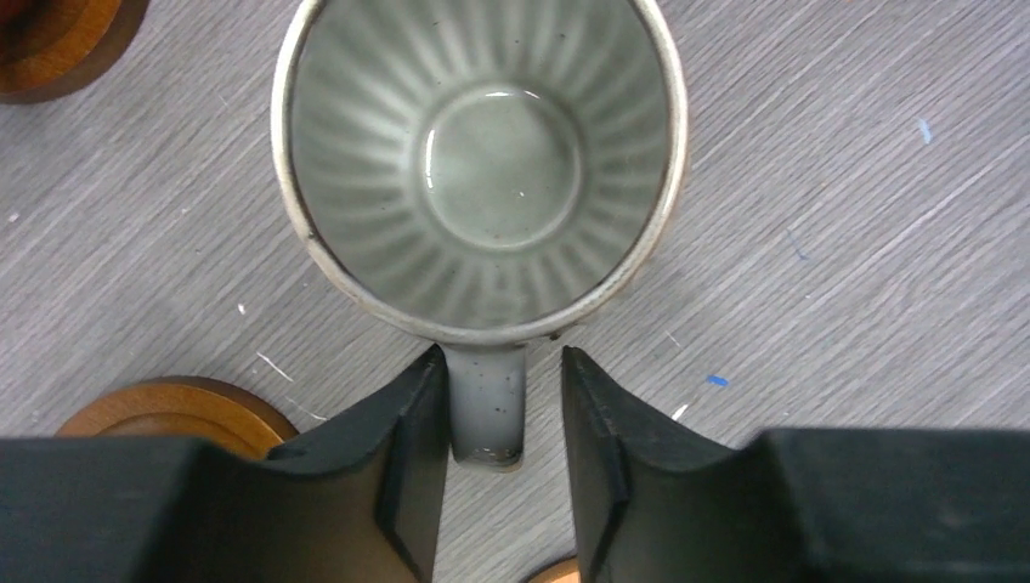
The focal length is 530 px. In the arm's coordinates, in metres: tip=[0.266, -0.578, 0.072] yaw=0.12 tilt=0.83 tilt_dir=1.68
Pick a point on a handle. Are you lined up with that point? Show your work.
Handle: at (484, 369)
Spot straight below the gripper: (506, 357)
Offset right in the picture ≈ -0.005 m
Offset up in the picture ≈ 0.003 m
Picture right, in the arm's axes = (cos(yaw), sin(yaw)) = (cos(0.12), sin(0.12)) = (0.993, 0.120)
Picture up, in the arm's axes = (-sin(yaw), cos(yaw)) = (-0.120, 0.993)
Move = offset right × picture right + offset up × picture up = -0.005 × (0.993, 0.120) + 0.003 × (-0.120, 0.993) = (-0.005, 0.002) m
Target = tip + move = (0.266, -0.578) + (-0.005, 0.002) = (0.261, -0.576) m
Distance to move = √((-0.005)² + 0.002²) = 0.005 m
Lined up (within 0.02 m)? 0.005 < 0.02, so yes
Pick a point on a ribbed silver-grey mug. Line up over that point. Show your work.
Ribbed silver-grey mug: at (481, 115)
Spot straight below the gripper: (506, 357)
Offset right in the picture ≈ -0.007 m
Offset up in the picture ≈ 0.071 m
Picture right, in the arm's axes = (cos(yaw), sin(yaw)) = (cos(0.12), sin(0.12)) = (0.993, 0.120)
Picture up, in the arm's axes = (-sin(yaw), cos(yaw)) = (-0.120, 0.993)
Move = offset right × picture right + offset up × picture up = -0.007 × (0.993, 0.120) + 0.071 × (-0.120, 0.993) = (-0.015, 0.070) m
Target = tip + move = (0.266, -0.578) + (-0.015, 0.070) = (0.251, -0.508) m
Distance to move = √((-0.015)² + 0.070²) = 0.072 m
Lined up to begin with (within 0.02 m)? 0.072 ≥ 0.02, so no
